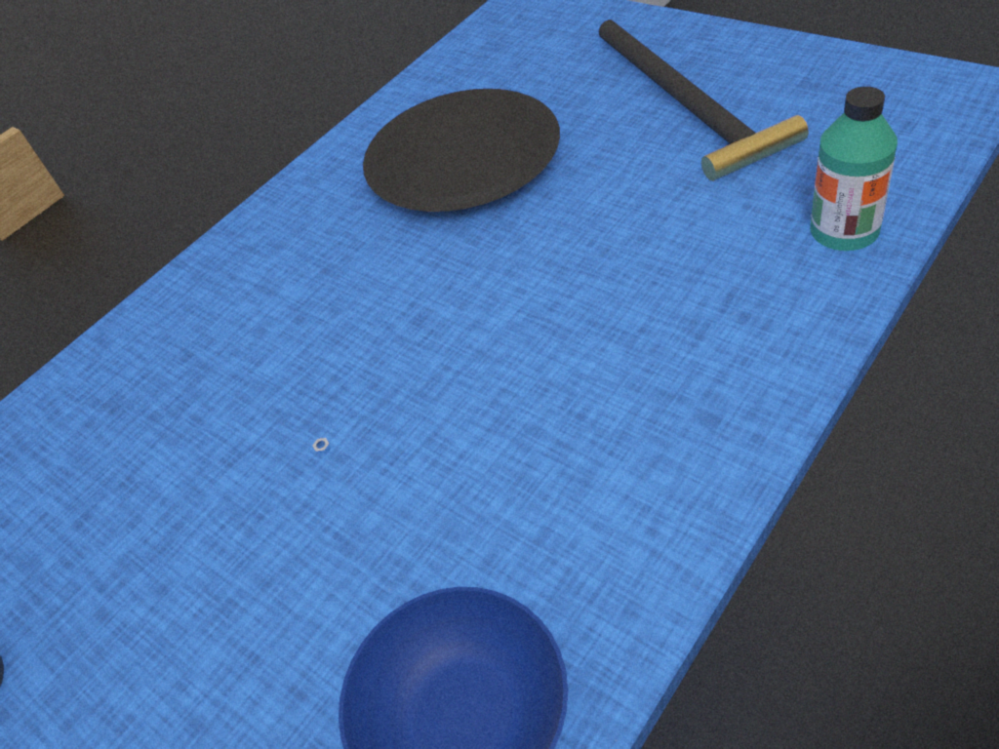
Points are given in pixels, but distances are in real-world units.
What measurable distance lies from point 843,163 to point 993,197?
1.621 m

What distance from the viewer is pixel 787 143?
89.9 centimetres

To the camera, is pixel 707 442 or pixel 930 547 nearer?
pixel 707 442

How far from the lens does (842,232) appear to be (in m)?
0.791

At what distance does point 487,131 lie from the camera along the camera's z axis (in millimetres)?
1020

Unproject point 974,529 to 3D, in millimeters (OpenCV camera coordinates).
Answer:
(840, 274, 1567)

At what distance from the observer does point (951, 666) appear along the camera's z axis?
1.425 metres

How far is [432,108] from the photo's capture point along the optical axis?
3.428 ft

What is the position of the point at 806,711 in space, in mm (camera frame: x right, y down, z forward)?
(492, 540, 1419)

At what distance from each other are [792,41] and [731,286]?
41.1 cm

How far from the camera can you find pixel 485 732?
57.9 cm

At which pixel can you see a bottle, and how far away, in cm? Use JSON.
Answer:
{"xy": [854, 174], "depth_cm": 74.2}

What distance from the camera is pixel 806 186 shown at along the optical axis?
0.871 meters

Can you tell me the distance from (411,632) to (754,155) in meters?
0.580

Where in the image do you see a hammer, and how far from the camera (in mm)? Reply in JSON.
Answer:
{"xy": [707, 110], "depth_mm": 941}

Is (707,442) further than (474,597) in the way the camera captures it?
Yes

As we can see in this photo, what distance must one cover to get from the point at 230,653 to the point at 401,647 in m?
0.138

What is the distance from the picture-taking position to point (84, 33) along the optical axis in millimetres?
3546

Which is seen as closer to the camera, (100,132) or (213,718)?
(213,718)
